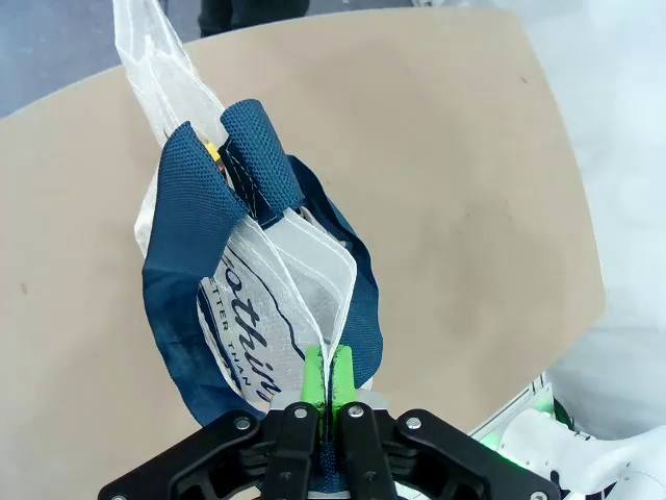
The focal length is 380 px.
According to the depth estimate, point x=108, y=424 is 32.3 cm from the camera.
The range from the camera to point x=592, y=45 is 71.1 cm.
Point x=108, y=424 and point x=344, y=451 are 36.0 cm apart.
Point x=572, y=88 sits 83.7 cm from the camera.
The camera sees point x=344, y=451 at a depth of 8.8 cm.
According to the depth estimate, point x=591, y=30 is 68.9 cm from the camera.
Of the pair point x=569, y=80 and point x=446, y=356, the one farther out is point x=569, y=80.
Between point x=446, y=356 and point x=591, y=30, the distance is 91.8 cm.
